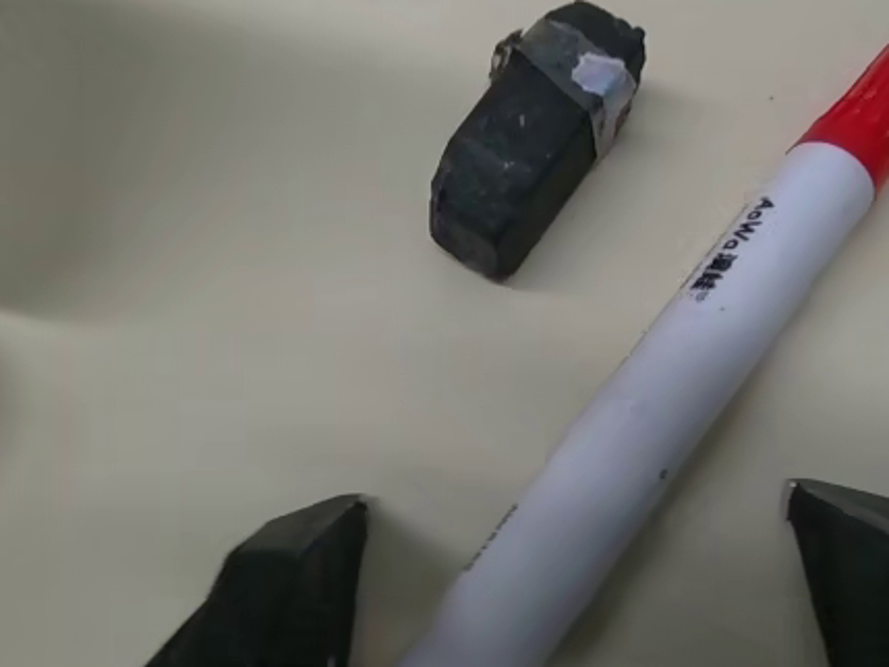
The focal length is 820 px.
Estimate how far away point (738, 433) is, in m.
0.105
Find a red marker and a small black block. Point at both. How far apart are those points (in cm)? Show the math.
Red marker: pixel (651, 407), depth ~ 9.5 cm
Small black block: pixel (527, 139), depth ~ 10.1 cm
Gap in the image plane ~ 3.6 cm
Depth gap = 10.1 - 9.5 = 0.6 cm
Total distance = sqrt(gap in the image plane**2 + depth gap**2) = sqrt(3.6**2 + 0.6**2) = 3.6 cm
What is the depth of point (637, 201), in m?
0.115
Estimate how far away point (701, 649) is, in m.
0.097
